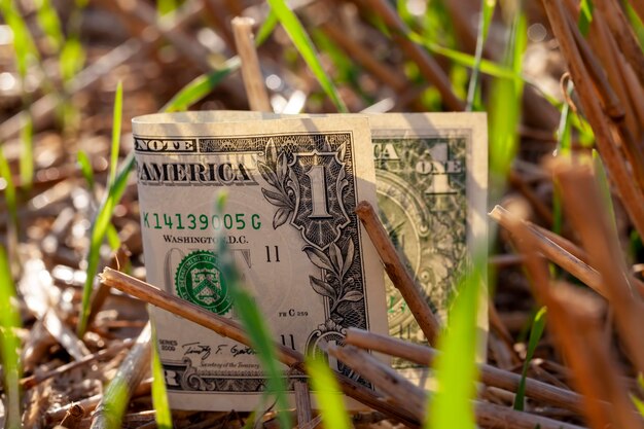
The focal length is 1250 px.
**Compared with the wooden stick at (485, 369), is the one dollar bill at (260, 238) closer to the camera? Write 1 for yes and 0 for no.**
0

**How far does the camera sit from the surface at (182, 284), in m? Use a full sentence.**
The camera is separated from the surface at (182, 284) by 0.294 meters.

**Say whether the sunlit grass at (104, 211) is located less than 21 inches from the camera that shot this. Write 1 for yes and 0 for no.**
1

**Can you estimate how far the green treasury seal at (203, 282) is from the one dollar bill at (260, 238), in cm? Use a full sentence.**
In the real scene, the one dollar bill at (260, 238) and the green treasury seal at (203, 282) are separated by 1.7 centimeters, point to point.

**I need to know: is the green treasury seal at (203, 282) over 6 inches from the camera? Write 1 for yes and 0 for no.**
1

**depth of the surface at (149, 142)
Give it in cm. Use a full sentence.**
Along the camera's viewing axis, the surface at (149, 142) is 29.3 centimeters out.

